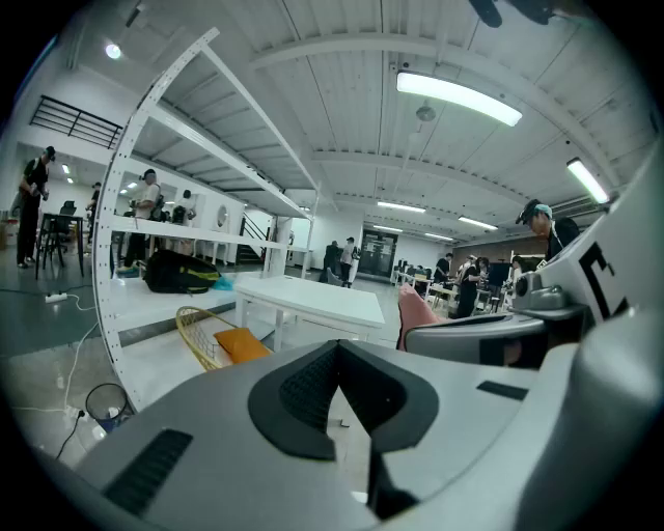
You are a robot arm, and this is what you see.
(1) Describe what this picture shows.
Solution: A fisheye view from a gripper shows a large white indoor workspace with a metal shelving unit, a white table, and several people standing or working in the background.
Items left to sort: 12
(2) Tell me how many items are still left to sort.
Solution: 12 items
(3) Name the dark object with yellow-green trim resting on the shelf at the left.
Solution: It looks like a black backpack or bag.
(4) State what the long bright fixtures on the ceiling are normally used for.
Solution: They are used to light up the room.
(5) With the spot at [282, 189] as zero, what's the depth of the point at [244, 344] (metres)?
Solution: Estimated -1.5 m.
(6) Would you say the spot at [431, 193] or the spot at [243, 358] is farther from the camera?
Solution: Farther: the spot at [431, 193]
